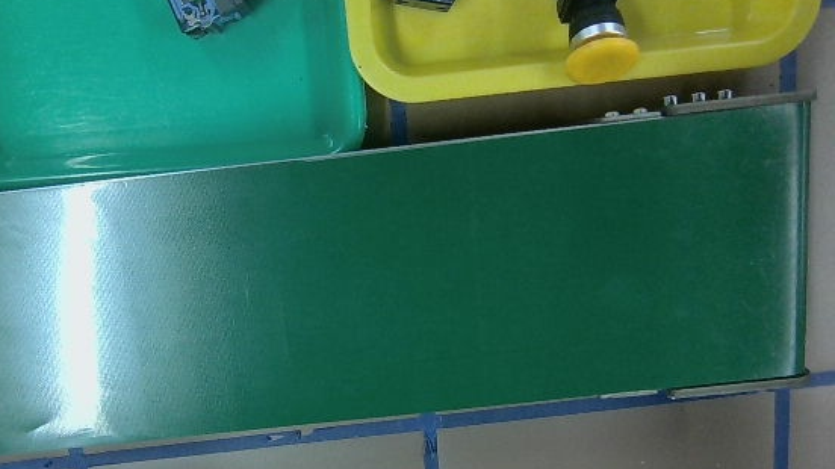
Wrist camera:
what depth is the yellow button at [601, 59] at
In cm, please.
37.3
Longest side of the yellow button at [601, 59] — how long? In cm, please.
3.7
